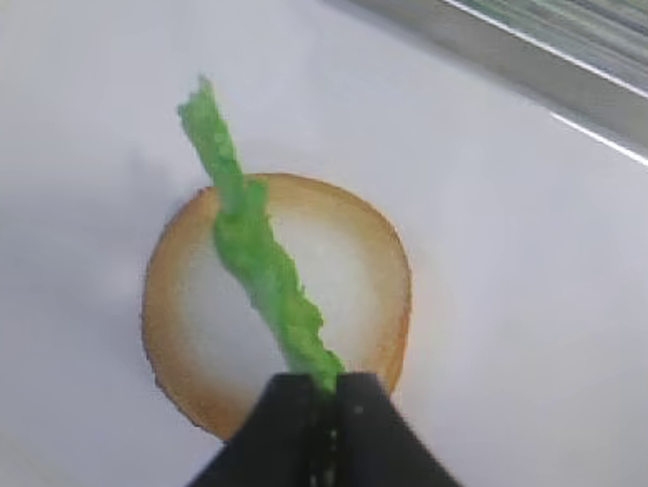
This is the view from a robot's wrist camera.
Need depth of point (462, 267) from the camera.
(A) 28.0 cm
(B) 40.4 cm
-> A
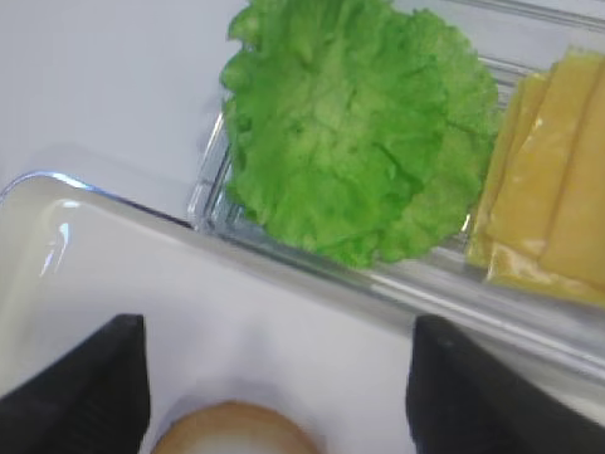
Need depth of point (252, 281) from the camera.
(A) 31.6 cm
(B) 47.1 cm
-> A
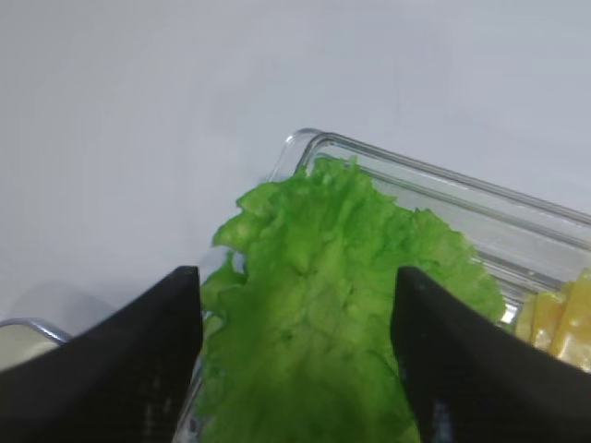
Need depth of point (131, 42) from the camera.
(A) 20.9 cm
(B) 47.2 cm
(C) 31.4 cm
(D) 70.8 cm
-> C
